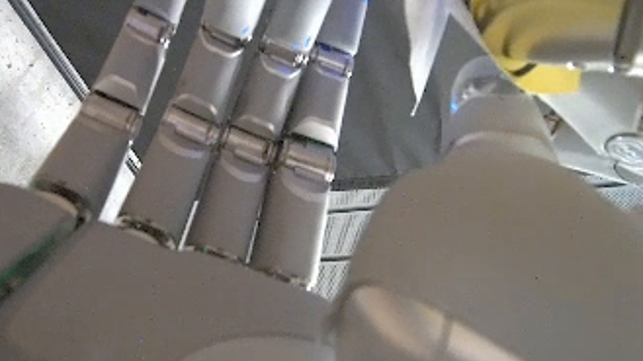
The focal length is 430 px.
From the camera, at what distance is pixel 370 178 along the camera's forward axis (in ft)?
2.86

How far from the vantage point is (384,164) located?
33.08 inches

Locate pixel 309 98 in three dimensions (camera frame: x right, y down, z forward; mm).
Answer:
(-4, -22, 124)

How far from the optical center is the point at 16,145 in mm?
664

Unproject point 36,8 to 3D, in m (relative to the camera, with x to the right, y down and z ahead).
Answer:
(-0.452, -0.252, 0.608)

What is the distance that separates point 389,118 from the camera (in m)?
0.76

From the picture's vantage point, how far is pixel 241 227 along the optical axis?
0.11 m

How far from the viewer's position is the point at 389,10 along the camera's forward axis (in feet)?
2.02

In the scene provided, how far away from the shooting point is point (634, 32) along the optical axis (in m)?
0.10

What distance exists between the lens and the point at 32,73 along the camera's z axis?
711 millimetres

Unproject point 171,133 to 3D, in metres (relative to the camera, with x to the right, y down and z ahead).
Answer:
(-0.040, -0.011, 0.109)

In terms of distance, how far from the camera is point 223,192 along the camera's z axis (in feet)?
0.37
